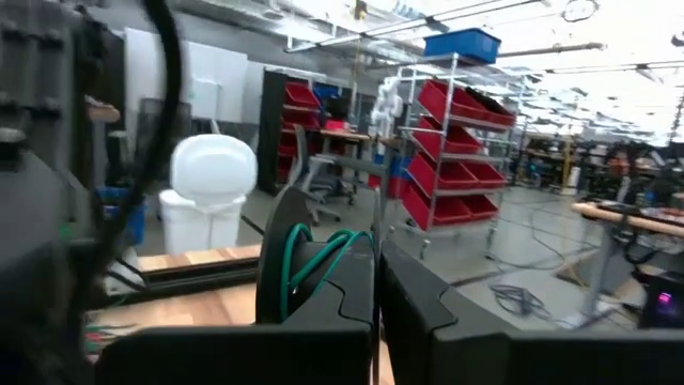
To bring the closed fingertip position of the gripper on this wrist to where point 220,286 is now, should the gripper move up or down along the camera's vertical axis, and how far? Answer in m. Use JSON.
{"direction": "down", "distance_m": 0.143}

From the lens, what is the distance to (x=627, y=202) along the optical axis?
2.076 meters

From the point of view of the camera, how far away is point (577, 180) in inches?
201.64

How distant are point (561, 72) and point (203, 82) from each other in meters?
5.007

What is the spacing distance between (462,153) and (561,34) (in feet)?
9.401

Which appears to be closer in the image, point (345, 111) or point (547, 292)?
point (547, 292)

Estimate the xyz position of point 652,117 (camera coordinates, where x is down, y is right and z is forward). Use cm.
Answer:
(-101.8, 406.7, 450.4)

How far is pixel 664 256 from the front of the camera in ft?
6.268

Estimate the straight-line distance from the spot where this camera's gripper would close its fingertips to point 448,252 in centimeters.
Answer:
333.0

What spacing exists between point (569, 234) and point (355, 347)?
15.837 ft

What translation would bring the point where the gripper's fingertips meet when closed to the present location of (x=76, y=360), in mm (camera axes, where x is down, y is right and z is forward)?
(55, -129, 42)

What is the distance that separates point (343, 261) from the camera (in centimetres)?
8.6

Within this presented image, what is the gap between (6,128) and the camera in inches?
8.38

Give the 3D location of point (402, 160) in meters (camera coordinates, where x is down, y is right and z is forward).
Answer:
(-0.333, 0.584, 3.448)

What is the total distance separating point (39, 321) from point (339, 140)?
4.136 metres

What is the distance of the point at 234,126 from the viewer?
4.857m

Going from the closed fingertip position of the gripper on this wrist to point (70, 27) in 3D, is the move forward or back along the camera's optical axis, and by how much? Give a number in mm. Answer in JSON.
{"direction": "forward", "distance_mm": 150}

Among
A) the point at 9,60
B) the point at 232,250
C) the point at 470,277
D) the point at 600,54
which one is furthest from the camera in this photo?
the point at 600,54

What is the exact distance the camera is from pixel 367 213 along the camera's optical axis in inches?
163.29

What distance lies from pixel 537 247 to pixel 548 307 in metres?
1.472

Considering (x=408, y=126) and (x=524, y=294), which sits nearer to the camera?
(x=524, y=294)

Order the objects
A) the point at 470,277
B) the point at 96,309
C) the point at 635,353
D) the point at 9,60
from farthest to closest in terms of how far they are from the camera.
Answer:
the point at 470,277, the point at 96,309, the point at 9,60, the point at 635,353

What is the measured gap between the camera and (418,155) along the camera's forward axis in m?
3.212

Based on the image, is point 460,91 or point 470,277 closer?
point 470,277

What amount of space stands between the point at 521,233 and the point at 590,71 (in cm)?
261.6

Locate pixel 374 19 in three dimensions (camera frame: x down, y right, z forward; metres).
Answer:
(-2.445, 0.432, 4.816)

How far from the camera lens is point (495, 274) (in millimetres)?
2846
